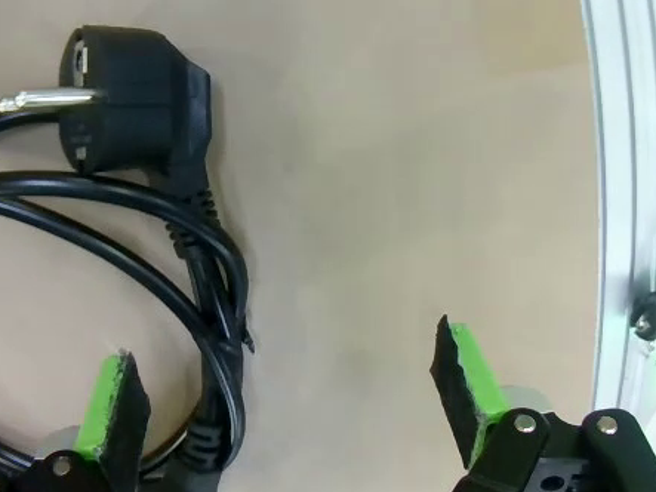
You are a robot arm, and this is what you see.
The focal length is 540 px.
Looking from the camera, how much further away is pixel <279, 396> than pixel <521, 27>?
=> approx. 33 mm
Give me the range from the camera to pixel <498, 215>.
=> approx. 180 mm
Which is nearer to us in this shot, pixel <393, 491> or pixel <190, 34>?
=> pixel <190, 34>
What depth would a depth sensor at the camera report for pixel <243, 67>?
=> approx. 150 mm
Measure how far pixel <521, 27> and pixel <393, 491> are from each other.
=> approx. 192 mm
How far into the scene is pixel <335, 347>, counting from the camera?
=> approx. 188 mm
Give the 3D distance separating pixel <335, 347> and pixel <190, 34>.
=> approx. 115 mm
